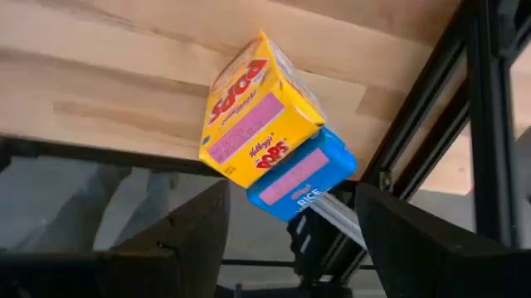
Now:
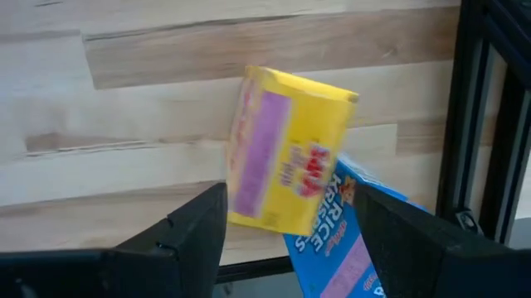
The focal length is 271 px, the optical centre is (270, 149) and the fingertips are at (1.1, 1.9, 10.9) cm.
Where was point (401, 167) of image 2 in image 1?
[356, 124]
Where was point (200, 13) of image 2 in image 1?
out of view
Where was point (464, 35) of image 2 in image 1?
[450, 31]
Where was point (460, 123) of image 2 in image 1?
[415, 104]
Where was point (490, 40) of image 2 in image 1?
[467, 42]
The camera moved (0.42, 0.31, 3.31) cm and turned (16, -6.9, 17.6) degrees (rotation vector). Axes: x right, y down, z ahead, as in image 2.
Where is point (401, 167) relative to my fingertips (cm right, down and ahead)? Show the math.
Match in image 1: (356, 124)
Lens distortion: small
Without the rotation = (356, 124) rotated by (-16, 6.9, -17.6) degrees = (393, 168)
Parallax in x = 393 − 401 = -8 px, too small to triangulate
Depth by eye ≈ 27.5 cm
Right of the camera = (x − centre x) × depth ÷ focal length = (401 − 270) × 27.5 ÷ 271 = 13.3 cm
Down from the camera = (y − centre y) × depth ÷ focal length = (167 − 149) × 27.5 ÷ 271 = 1.8 cm
From the fingertips = (right, down, depth) − fingertips = (13.3, 1.8, 27.5) − (1.1, 1.9, 10.9) = (12.2, -0.1, 16.6) cm
Between the fingers? no
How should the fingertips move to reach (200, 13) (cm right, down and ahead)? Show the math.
Match in image 1: out of view, so can't triangulate
Depth by eye ≈ 20.5 cm
Right of the camera ≈ -5.4 cm
Down from the camera ≈ -10.4 cm
From the fingertips = (right, down, depth) − fingertips = (-5.4, -10.4, 20.5) − (1.1, 1.9, 10.9) = (-6.5, -12.3, 9.6) cm
Between the fingers? no
